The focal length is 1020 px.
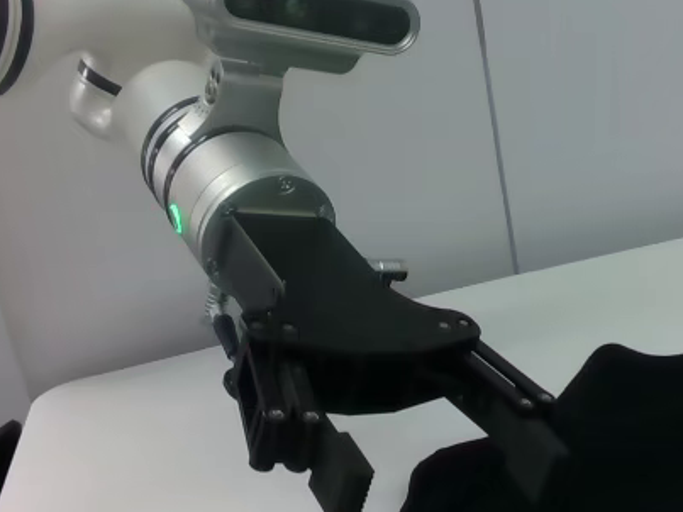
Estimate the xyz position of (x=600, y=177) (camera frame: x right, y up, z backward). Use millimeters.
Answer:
(221, 67, -862)

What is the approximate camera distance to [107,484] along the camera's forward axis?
62.2cm

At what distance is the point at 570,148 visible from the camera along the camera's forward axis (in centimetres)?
85.3

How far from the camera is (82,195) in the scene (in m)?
0.820

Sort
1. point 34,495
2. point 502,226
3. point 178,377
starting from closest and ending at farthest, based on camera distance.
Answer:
point 34,495 → point 178,377 → point 502,226

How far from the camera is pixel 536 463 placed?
322 mm

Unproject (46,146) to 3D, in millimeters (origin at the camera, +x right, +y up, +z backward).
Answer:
(-221, 83, -801)

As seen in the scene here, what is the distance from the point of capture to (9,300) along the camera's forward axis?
0.826 meters

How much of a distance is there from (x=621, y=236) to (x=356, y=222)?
232mm

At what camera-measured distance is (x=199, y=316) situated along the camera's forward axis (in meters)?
0.856

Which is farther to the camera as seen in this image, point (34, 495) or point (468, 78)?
point (468, 78)

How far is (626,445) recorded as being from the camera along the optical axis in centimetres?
51.9

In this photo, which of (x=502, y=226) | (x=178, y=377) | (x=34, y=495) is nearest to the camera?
(x=34, y=495)

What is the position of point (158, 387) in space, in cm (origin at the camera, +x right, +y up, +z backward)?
(-12.8, -9.2, -74.5)

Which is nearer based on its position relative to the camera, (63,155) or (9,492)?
(9,492)

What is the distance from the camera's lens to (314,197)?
433mm

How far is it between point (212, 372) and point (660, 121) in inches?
16.63

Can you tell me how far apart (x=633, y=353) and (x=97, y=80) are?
342 millimetres

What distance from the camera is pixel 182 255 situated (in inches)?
33.18

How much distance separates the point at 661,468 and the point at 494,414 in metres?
0.192

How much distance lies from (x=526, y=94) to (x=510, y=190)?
8.3 cm

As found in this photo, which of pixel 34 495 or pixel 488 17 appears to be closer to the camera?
pixel 34 495

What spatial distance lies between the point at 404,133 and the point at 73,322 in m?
0.305
